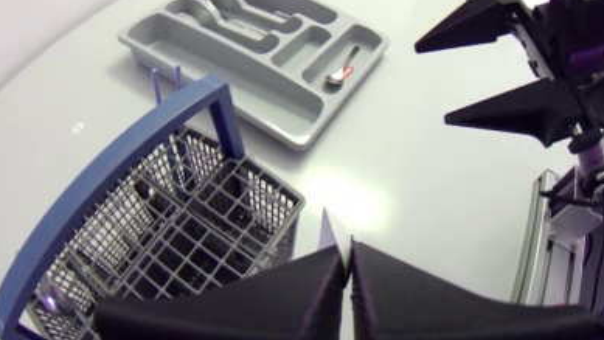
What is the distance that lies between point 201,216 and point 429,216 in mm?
274

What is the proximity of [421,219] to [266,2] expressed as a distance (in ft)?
1.60

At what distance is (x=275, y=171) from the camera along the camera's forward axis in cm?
42.8

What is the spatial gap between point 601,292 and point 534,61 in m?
1.50

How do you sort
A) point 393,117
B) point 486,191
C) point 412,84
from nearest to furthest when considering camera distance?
1. point 486,191
2. point 393,117
3. point 412,84

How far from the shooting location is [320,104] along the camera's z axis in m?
0.46

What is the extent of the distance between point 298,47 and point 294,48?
1.7 cm

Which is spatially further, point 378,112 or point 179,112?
point 378,112

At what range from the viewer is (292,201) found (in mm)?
277

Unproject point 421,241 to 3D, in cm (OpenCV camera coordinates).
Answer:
(13.7, 8.4, 38.7)

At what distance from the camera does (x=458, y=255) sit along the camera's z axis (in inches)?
14.91

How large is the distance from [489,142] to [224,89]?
43.0 centimetres

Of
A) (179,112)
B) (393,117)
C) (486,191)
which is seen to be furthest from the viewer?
(393,117)

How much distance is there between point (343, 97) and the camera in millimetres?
462

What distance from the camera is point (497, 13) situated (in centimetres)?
21.7

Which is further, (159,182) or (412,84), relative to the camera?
(412,84)

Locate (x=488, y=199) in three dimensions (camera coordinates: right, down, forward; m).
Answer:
(0.248, 0.042, 0.424)

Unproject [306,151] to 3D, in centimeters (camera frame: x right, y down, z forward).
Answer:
(0.6, -2.4, 44.7)

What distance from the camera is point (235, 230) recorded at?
0.847 ft

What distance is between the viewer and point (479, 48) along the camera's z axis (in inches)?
24.72

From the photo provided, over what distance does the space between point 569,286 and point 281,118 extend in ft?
1.43

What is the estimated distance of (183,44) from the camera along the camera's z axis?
0.53 meters

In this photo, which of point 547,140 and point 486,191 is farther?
point 486,191
